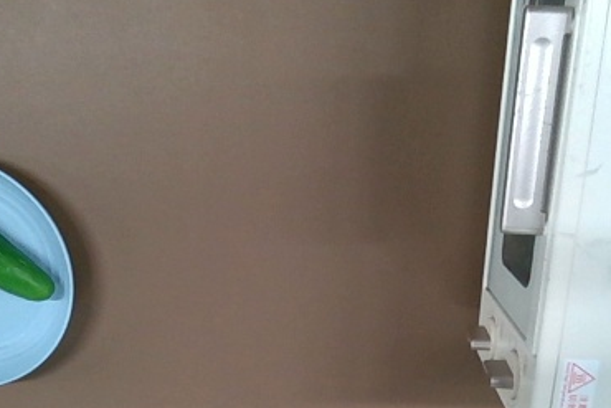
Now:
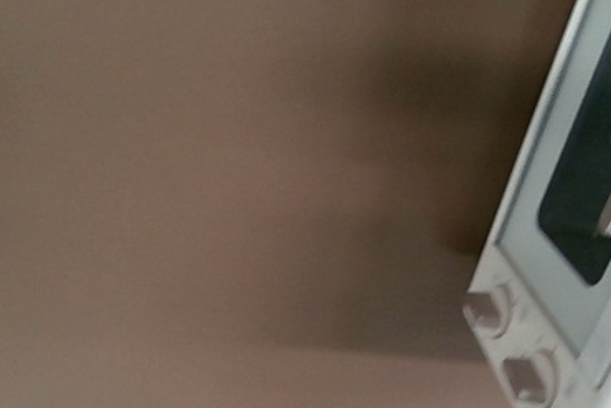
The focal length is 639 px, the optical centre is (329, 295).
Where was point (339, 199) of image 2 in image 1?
[360, 272]
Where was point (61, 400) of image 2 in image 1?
out of view
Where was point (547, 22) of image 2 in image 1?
[490, 120]
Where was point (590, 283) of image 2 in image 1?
[525, 285]
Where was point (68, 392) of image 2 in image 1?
out of view
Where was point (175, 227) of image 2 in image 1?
[242, 307]
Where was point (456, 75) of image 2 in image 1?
[430, 168]
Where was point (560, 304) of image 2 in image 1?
[515, 309]
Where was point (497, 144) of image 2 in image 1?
[476, 215]
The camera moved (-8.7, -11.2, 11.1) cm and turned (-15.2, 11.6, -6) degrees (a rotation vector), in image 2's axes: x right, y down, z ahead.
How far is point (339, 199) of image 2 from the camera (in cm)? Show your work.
Same point in image 1: (360, 272)
Lens distortion: small
Without the rotation = (360, 272) rotated by (15.2, -11.6, 6) degrees = (239, 92)
Shift in y = 92 - 199 = -107 px
Pixels from centre = 92 - 295 = -203 px
Depth = (focal length * move down - pixels from centre * move ahead) / shift = (639 * (-11.2) - (-203) * 11.1) / (-107) = (-7156.8 - (-2253.3)) / (-107) = -4903.5 / (-107) = 45.8 cm
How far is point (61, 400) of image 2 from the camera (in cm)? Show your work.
Same point in image 1: out of view, so can't triangulate
Estimated depth ~ 52.2 cm
